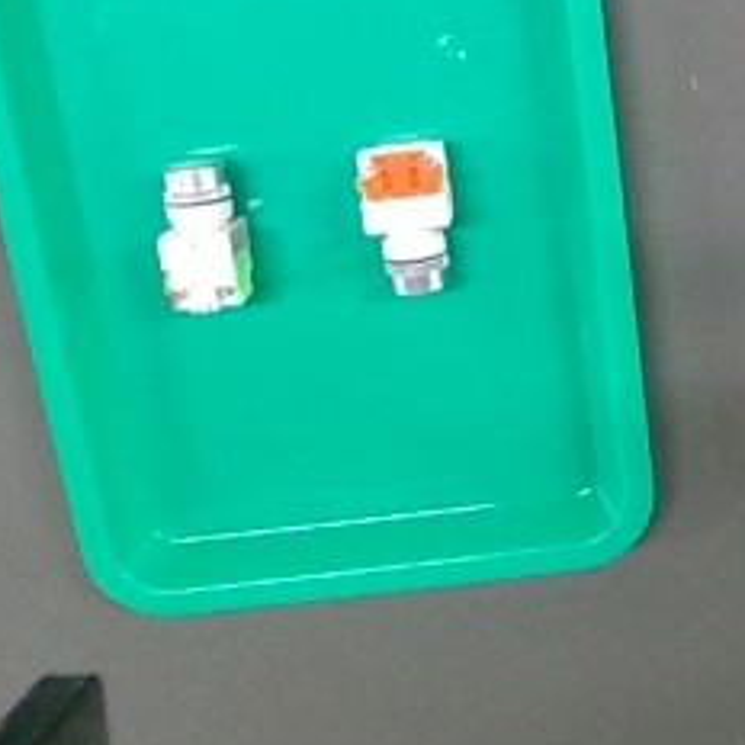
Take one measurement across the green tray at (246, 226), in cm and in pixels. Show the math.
Real span ≈ 26.3 cm
Opposite edges: (10, 256), (618, 180)
Span in pixels = √((618 - 10)² + (256 - 180)²) = 613 px
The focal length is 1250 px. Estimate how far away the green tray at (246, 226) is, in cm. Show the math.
Distance = focal length · real span / span in pixels = 1250 · 26.3 / 613 = 53.6 cm
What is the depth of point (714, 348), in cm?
57.8
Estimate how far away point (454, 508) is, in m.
0.596
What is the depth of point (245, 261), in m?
0.543
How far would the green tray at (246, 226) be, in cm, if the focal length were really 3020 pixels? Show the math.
Distance = focal length · real span / span in pixels = 3020 · 26.3 / 613 = 129.6 cm
